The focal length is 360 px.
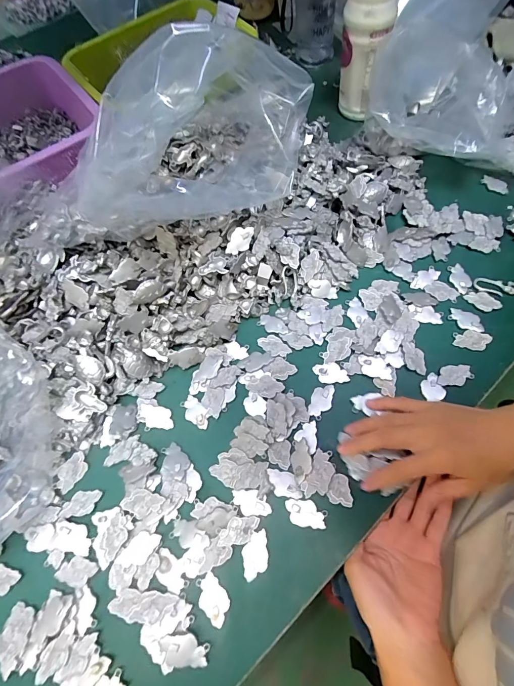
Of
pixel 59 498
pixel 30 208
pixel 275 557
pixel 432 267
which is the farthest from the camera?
pixel 30 208

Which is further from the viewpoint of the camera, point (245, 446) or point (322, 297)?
point (322, 297)

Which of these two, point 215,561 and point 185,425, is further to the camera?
point 185,425

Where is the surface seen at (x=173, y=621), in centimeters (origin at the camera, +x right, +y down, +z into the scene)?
(-6.6, 22.5, 30.8)

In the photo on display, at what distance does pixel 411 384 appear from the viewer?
370 millimetres

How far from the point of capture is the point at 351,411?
0.361 metres

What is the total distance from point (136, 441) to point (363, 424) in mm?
229

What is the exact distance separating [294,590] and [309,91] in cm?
46.4

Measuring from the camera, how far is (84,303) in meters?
0.392

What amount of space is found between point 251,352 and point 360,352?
120 mm

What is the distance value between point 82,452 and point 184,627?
0.182 m

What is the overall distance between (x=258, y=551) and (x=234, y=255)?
11.44 inches

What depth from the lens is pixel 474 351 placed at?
0.369 m

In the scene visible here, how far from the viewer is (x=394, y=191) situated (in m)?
0.455

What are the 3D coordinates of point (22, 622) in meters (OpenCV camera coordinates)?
(-0.194, 0.232, 0.328)

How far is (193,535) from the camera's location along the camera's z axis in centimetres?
33.5

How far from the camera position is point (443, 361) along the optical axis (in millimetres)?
369

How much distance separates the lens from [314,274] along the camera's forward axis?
0.413m

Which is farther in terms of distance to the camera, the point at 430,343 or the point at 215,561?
the point at 430,343

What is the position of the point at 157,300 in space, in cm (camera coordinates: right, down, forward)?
(-10.4, -4.5, 39.0)

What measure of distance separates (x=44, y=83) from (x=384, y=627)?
2.629ft

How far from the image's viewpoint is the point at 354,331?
0.393 metres

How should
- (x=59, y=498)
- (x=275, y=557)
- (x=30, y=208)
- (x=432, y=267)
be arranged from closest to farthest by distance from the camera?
(x=275, y=557), (x=59, y=498), (x=432, y=267), (x=30, y=208)
